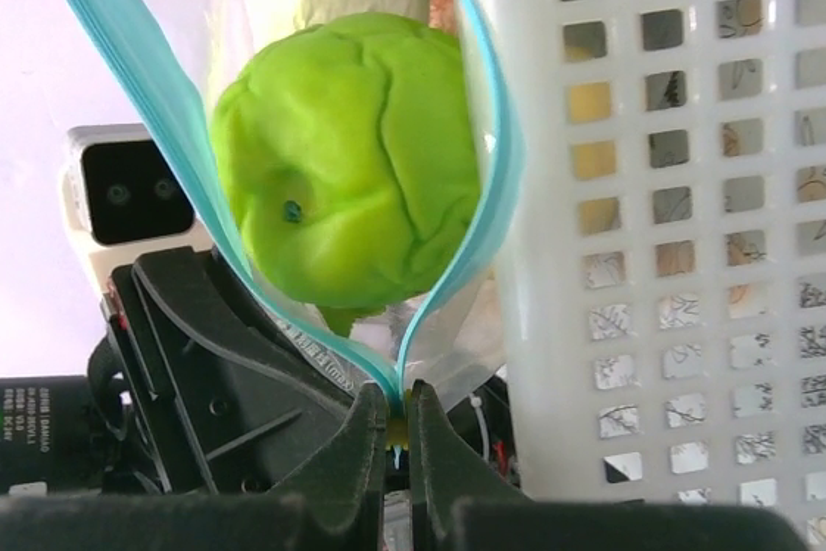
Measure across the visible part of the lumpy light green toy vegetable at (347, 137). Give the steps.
Physical span: about 6.5 cm
Edges: (312, 27), (399, 301)
Span in the image = sqrt((399 - 312)^2 + (301 - 27)^2) = 287 px
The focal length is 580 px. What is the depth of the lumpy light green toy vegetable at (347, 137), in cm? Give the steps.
Depth = focal length * physical span / span in the image = 580 * 6.5 / 287 = 13.1 cm
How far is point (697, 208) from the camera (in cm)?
10.9
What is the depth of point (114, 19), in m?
0.132
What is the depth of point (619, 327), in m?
0.115
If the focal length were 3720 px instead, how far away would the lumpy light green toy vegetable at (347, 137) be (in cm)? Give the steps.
Depth = focal length * physical span / span in the image = 3720 * 6.5 / 287 = 84.3 cm
